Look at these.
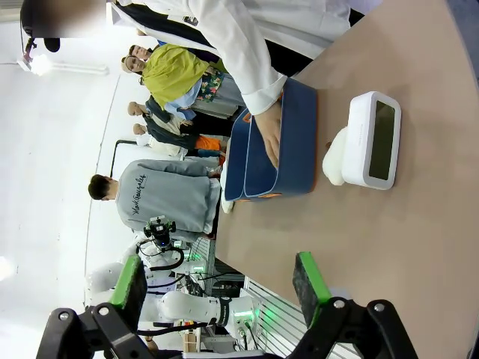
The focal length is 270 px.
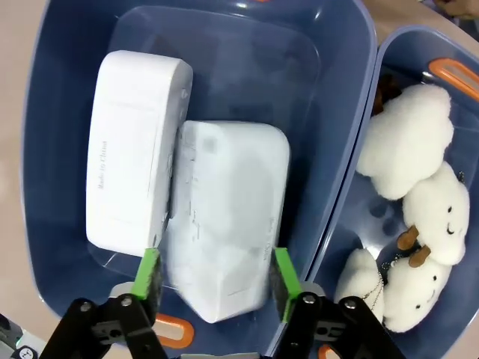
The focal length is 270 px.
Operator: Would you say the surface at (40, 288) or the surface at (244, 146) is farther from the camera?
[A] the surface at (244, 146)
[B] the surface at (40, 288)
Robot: B
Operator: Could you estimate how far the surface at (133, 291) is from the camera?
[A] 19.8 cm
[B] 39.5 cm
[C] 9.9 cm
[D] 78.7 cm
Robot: C
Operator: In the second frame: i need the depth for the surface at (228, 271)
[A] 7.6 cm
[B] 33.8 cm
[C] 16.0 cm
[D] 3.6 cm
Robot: C
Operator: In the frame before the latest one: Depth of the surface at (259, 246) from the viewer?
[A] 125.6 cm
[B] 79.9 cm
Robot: B
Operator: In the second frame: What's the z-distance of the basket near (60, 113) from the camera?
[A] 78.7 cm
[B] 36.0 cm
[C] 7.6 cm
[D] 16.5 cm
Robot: D
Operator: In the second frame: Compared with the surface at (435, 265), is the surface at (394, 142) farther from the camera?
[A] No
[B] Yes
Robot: A
